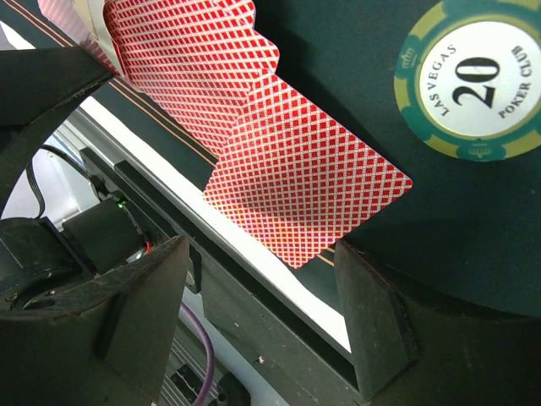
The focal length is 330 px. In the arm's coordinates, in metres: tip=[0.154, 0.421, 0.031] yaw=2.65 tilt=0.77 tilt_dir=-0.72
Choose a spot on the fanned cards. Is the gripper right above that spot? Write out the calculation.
Fanned cards: at (296, 186)
Going straight down, the gripper lands at: (279, 230)
Offset right in the picture ≈ 0.006 m
Offset up in the picture ≈ 0.028 m
Picture right, in the arm's axes = (cos(yaw), sin(yaw)) = (cos(2.65), sin(2.65)) = (-0.882, 0.472)
Picture up, in the arm's axes = (-sin(yaw), cos(yaw)) = (-0.472, -0.882)
Move = offset right × picture right + offset up × picture up = 0.006 × (-0.882, 0.472) + 0.028 × (-0.472, -0.882) = (-0.019, -0.022) m
New position = tip + move = (0.154, 0.421) + (-0.019, -0.022) = (0.135, 0.399) m
Length of the move = √((-0.019)² + (-0.022)²) = 0.029 m
Lined up (within 0.02 m)? 0.029 ≥ 0.02, so no
